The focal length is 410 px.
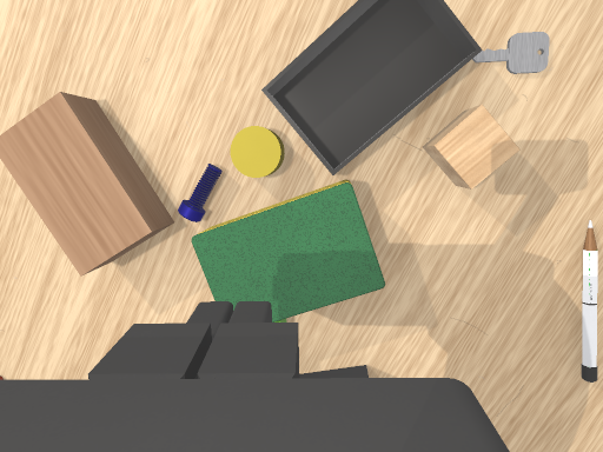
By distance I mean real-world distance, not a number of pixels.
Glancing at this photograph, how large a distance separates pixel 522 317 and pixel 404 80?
19.4cm

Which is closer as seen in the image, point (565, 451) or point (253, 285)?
point (253, 285)

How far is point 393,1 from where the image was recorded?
0.273 m

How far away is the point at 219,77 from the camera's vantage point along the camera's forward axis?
294 millimetres

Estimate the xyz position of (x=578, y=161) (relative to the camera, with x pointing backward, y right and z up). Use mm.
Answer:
(-282, 192, 44)

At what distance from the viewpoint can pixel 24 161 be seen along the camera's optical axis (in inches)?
10.82

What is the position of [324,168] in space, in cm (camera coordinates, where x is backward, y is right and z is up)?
(-29.8, 1.7, 4.2)

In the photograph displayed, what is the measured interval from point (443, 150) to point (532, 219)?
0.096 m

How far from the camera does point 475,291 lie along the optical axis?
0.304 metres

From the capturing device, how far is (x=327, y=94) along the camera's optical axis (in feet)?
0.939

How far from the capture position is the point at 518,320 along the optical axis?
0.304 metres

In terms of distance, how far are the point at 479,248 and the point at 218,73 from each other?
229 millimetres

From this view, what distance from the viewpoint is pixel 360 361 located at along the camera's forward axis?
32.1 centimetres

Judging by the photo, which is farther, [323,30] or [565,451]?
[565,451]

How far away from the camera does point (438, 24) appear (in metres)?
0.268

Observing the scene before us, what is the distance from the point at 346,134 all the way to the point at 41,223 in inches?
9.81

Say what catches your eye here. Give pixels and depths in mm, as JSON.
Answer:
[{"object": "tray", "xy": [369, 73], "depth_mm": 282}, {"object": "key", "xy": [521, 53], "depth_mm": 271}, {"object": "sponge", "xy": [292, 253], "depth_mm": 270}, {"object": "bolt", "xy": [200, 194], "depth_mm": 295}, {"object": "block", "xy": [83, 181], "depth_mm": 274}, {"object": "pencil", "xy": [590, 306], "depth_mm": 289}]
